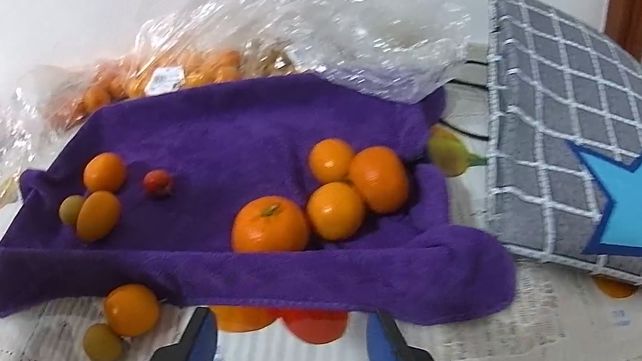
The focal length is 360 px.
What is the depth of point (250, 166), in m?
0.277
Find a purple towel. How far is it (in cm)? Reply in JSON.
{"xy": [234, 144], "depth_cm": 30.2}
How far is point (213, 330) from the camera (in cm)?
11.0
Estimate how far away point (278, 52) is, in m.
0.343
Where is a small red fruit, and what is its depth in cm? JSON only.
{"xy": [157, 183], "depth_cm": 26.0}
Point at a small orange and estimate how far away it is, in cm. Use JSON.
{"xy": [378, 175], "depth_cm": 20.1}
